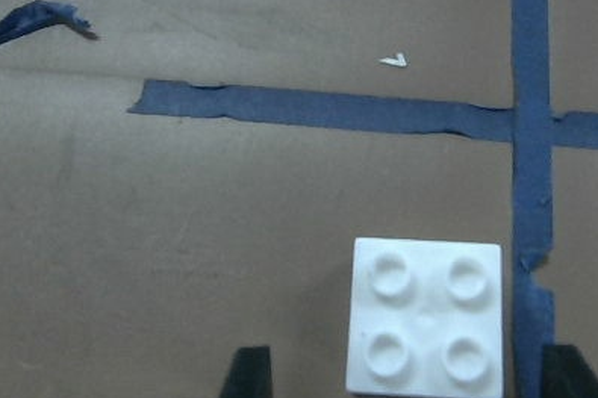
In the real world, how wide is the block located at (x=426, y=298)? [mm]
around 30mm
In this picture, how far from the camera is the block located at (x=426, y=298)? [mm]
around 147mm
